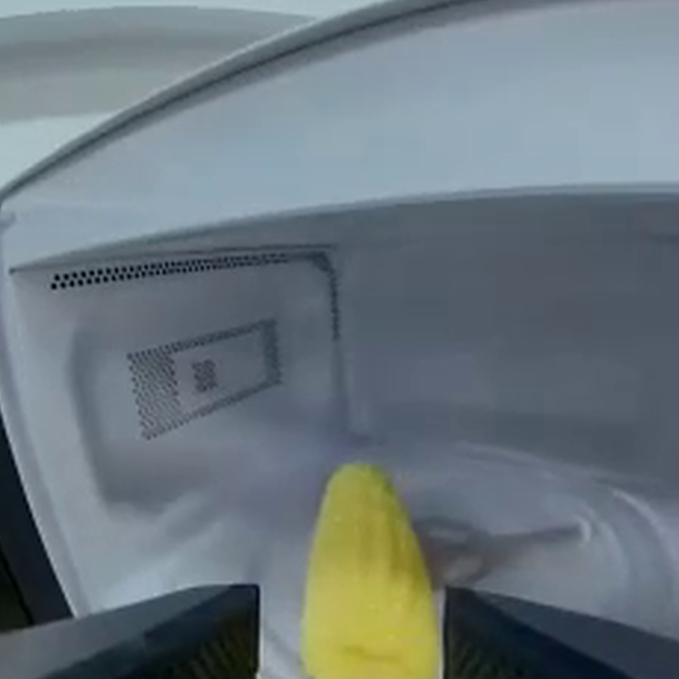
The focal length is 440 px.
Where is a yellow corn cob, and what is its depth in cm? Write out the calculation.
Location: (373, 588)
Edges: (305, 587), (432, 587)
Size in pixels = 432 − 305 = 127 px
True size ≈ 4.7 cm
Distance = focal length × true size ÷ size in pixels = 440 × 4.7 ÷ 127 = 16.3 cm
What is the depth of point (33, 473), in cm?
19.0
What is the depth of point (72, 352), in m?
0.196
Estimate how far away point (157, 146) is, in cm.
9.6
